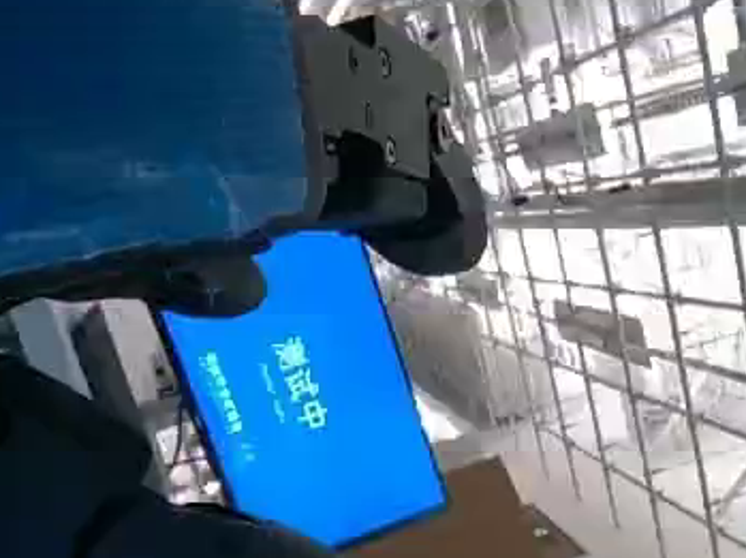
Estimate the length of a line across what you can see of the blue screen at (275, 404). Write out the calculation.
True size: about 35.2 cm
Endpoints: (199, 430), (402, 363)
Size in pixels = sqrt((402 - 199)^2 + (430 - 363)^2) = 214 px
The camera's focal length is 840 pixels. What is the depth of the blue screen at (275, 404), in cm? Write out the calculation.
Distance from the camera = focal length * true size / size in pixels = 840 * 35.2 / 214 = 138.2 cm
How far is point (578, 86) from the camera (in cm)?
437.4
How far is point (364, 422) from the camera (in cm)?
140.0
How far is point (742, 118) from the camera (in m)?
3.272
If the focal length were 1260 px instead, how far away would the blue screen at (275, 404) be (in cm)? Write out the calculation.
Distance from the camera = focal length * true size / size in pixels = 1260 * 35.2 / 214 = 207.3 cm
